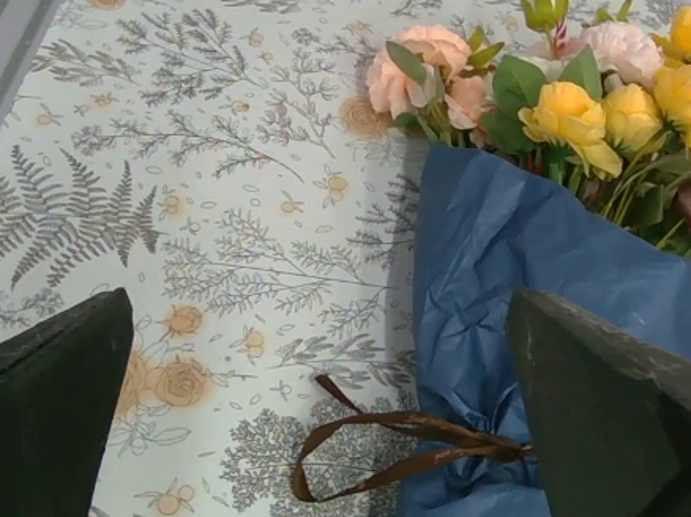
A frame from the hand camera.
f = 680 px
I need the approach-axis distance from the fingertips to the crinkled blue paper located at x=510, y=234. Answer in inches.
6.8 inches or so.
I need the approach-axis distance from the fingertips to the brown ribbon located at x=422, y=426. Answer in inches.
2.9 inches or so.
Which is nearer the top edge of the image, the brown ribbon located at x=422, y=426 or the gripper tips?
The gripper tips are closer to the top edge than the brown ribbon located at x=422, y=426.
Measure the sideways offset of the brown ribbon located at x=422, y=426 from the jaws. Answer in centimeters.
It comes to 5.3 centimeters right.
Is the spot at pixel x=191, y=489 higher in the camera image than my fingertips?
No.
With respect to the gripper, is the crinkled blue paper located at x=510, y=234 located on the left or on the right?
Right, I think.
